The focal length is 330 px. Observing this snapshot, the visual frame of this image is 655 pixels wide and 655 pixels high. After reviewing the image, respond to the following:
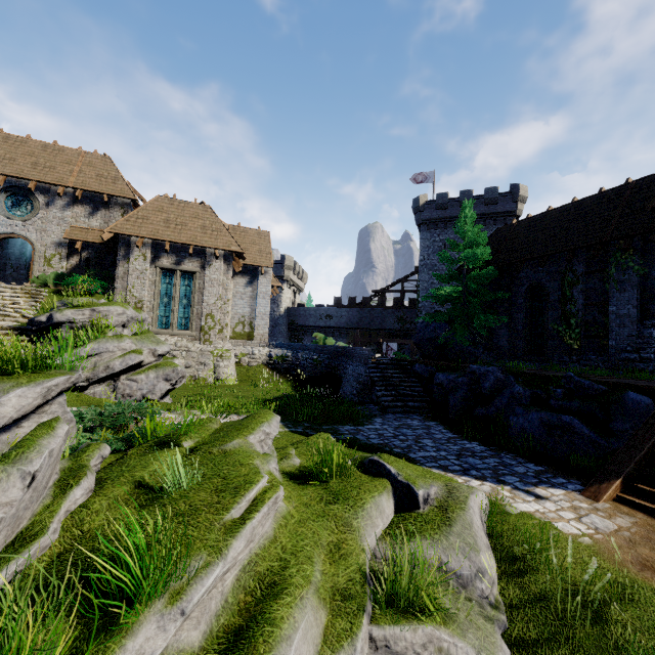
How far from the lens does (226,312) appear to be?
19.7 meters

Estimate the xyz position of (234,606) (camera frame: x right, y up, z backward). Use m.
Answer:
(-0.95, -2.86, -3.36)

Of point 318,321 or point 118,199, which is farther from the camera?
point 318,321

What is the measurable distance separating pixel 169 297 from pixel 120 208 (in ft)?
22.6

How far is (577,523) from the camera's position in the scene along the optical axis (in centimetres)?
556

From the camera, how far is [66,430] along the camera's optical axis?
4.38m

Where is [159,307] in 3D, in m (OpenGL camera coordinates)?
(-9.49, 1.12, -18.45)

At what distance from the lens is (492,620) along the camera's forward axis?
3.98 metres

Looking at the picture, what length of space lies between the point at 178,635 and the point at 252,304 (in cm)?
2113

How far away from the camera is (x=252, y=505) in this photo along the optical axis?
13.8 feet

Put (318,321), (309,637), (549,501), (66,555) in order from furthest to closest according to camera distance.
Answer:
(318,321) → (549,501) → (66,555) → (309,637)

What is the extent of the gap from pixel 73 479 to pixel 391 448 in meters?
6.89

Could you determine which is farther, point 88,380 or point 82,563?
point 88,380

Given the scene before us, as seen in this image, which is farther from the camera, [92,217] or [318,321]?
[318,321]

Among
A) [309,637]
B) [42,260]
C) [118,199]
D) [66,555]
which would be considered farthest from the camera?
[118,199]

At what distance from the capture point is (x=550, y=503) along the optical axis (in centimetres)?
617

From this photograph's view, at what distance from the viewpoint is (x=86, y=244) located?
64.3 ft

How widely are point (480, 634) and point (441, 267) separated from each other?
123 feet

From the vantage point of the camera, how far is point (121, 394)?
1152 centimetres

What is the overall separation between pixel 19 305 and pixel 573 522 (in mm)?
20735

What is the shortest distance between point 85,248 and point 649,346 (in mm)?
28590

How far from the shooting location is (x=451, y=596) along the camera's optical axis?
3996 mm

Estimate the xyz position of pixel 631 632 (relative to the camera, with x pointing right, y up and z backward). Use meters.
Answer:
(3.60, -3.61, -3.87)
